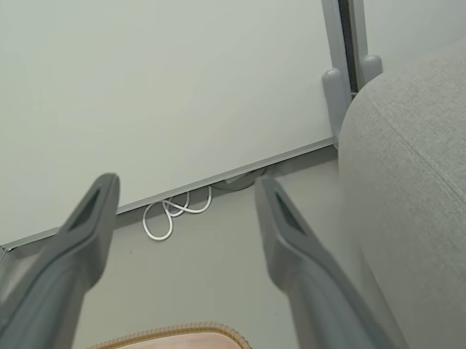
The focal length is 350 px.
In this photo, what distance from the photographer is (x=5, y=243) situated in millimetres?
890

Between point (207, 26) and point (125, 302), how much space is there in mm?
595

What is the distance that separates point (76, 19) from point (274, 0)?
1.214 feet

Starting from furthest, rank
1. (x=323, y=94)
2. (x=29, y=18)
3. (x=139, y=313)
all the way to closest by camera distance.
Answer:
(x=323, y=94), (x=139, y=313), (x=29, y=18)

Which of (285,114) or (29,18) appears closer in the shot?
(29,18)

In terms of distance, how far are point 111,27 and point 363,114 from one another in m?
0.476

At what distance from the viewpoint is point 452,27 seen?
71.9cm

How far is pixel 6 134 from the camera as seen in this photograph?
2.331 feet

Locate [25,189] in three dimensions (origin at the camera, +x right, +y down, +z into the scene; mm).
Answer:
(-514, 38, 797)

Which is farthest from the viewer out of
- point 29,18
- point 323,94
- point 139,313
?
point 323,94

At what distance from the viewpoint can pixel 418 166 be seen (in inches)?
12.81

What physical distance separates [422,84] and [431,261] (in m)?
0.196

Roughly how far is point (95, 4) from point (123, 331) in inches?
24.83

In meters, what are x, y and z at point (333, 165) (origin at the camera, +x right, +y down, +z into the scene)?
(0.241, -0.021, 0.872)

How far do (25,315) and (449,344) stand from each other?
321 mm

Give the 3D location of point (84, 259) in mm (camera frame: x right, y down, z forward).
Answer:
(-34, 20, 76)

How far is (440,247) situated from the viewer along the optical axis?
28.3cm

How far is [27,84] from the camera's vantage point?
0.658 metres

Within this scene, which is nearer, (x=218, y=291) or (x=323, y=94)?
(x=218, y=291)

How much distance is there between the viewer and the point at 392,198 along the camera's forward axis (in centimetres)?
35.2

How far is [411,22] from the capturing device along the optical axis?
703mm

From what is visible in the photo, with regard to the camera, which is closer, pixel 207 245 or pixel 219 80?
pixel 219 80

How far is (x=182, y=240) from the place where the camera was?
820 millimetres
